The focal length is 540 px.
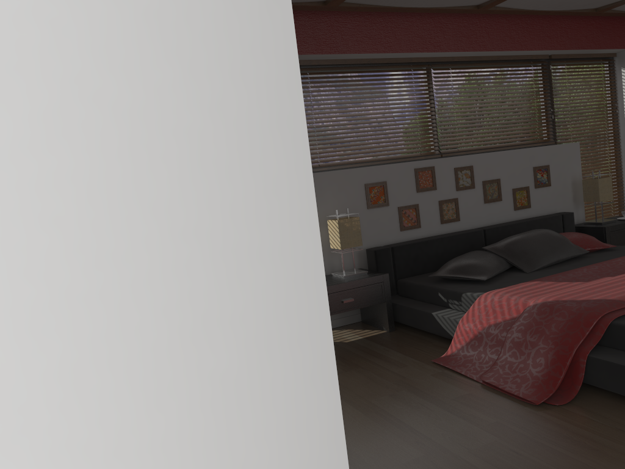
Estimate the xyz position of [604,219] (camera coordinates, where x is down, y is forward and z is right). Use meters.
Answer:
(-0.14, 5.14, 2.77)

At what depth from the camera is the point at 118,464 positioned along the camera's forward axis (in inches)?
15.9

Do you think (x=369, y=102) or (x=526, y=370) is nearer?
(x=526, y=370)

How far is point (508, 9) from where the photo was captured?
14.9ft

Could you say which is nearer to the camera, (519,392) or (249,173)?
(249,173)

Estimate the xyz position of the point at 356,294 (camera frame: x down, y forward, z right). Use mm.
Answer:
(415, 3772, 308)

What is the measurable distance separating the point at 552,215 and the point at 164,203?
198 inches

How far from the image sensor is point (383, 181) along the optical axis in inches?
171

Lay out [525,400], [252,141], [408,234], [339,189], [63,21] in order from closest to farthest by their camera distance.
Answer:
[63,21], [252,141], [525,400], [339,189], [408,234]

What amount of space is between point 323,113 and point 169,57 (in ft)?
13.4

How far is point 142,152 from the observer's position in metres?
0.40

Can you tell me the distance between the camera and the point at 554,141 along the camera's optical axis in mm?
5462

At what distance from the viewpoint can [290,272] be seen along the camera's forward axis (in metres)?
0.46

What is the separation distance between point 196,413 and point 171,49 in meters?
0.28

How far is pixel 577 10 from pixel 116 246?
555cm

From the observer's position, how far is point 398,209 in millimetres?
4397

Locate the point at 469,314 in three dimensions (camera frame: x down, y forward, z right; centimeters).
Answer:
(48, 324, 94)

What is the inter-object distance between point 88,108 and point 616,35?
6425mm

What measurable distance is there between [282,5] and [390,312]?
3.57 metres

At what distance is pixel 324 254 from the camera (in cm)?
414

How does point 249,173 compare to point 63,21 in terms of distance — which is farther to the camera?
point 249,173

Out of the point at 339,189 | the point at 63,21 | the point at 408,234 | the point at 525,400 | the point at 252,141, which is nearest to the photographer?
the point at 63,21

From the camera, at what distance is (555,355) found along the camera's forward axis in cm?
257
